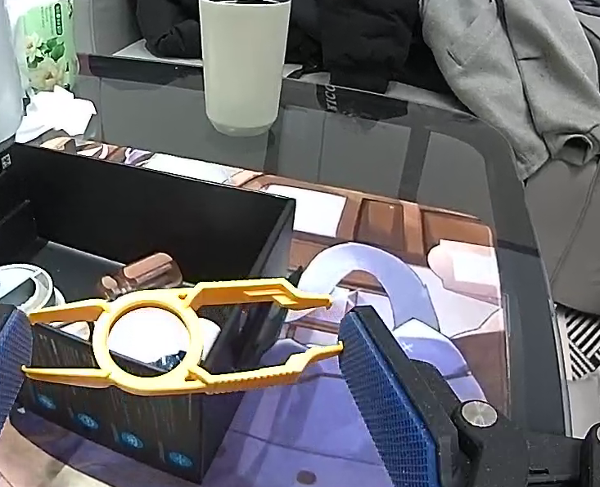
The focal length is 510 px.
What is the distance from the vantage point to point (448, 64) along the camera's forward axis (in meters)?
0.799

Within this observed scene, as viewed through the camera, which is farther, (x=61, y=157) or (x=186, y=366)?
(x=61, y=157)

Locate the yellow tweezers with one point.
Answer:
[182,335]

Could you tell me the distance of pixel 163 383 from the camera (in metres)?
0.111

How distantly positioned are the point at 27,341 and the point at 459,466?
9.7 cm

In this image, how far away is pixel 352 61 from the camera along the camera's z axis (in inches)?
31.26

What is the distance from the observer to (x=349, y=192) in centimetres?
39.9

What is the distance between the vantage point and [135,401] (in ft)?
0.545

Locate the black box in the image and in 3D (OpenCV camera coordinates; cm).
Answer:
[244, 221], at (-2.8, -1.1, 25.6)

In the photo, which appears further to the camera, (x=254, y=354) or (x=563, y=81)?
(x=563, y=81)

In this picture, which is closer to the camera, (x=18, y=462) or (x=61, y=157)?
(x=18, y=462)

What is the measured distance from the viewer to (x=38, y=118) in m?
0.430

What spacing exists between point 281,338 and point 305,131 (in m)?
0.277

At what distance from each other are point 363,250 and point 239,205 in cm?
11.7

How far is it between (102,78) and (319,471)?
0.560m

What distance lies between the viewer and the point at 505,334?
0.944 ft

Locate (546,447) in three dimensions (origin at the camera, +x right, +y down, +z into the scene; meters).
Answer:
(0.047, 0.038, 0.080)

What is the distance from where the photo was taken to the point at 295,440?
0.219 metres

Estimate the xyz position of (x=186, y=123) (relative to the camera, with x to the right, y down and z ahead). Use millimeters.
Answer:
(-113, -120, 484)
